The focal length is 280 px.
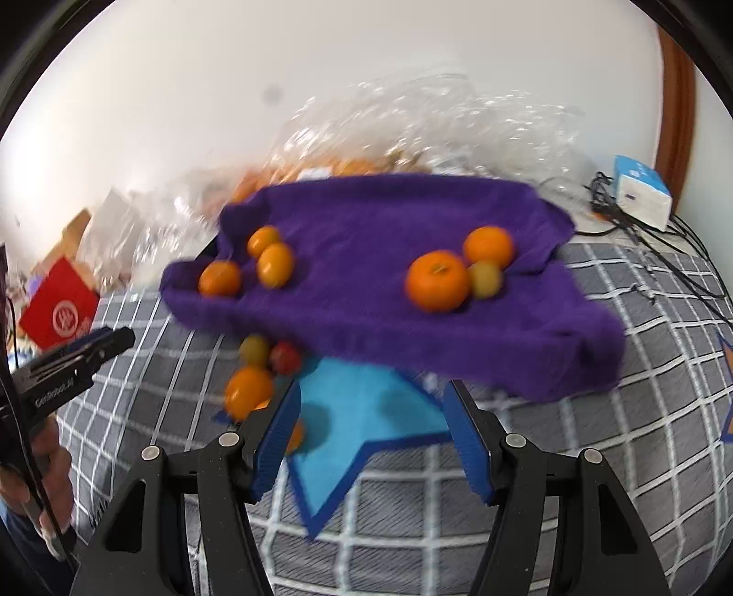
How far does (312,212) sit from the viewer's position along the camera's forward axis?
0.320 meters

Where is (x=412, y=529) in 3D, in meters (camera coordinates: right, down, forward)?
(0.020, 0.110, 0.111)

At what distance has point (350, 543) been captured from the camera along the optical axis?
0.355 feet

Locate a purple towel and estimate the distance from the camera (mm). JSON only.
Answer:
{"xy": [367, 256], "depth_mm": 248}

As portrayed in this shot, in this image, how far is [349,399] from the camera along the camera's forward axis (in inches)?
6.63

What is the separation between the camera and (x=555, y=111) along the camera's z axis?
0.732 feet

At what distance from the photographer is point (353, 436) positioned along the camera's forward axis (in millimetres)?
153

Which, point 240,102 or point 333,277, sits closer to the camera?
point 333,277

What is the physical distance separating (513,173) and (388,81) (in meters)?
0.224

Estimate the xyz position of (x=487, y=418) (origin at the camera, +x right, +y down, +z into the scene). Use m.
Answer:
(0.038, 0.035, 0.083)

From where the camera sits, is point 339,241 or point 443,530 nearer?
point 443,530

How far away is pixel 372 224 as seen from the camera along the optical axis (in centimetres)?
28.2

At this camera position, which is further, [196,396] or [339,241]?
[339,241]

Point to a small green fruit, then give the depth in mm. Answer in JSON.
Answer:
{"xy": [485, 280], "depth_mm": 183}

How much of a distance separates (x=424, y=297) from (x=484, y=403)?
0.077 m

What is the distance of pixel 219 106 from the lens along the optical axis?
1.131 feet

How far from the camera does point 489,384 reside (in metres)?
0.155

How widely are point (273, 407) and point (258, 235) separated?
0.696ft

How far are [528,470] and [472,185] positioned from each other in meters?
0.278
